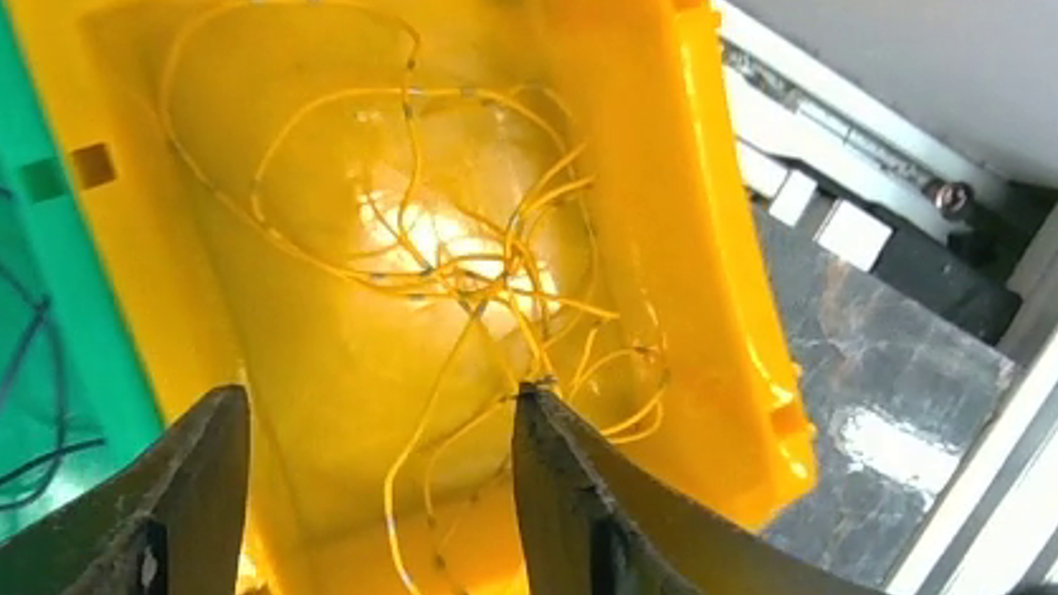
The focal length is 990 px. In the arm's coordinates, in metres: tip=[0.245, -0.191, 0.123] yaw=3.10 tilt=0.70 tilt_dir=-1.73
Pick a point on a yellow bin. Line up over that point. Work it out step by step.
Yellow bin: at (393, 132)
Where the gripper would land: (335, 285)
Offset right in the picture ≈ 0.015 m
Offset up in the picture ≈ 0.039 m
Picture right, in the arm's axes = (cos(yaw), sin(yaw)) = (cos(3.10), sin(3.10)) = (-0.999, 0.042)
Picture up, in the arm's axes = (-sin(yaw), cos(yaw)) = (-0.042, -0.999)
Move = offset right × picture right + offset up × picture up = 0.015 × (-0.999, 0.042) + 0.039 × (-0.042, -0.999) = (-0.017, -0.038) m
Goal = tip + move = (0.245, -0.191) + (-0.017, -0.038) = (0.228, -0.229) m
Length of the move = √((-0.017)² + (-0.038)²) = 0.042 m
Already lined up (within 0.02 m)? 0.042 ≥ 0.02, so no
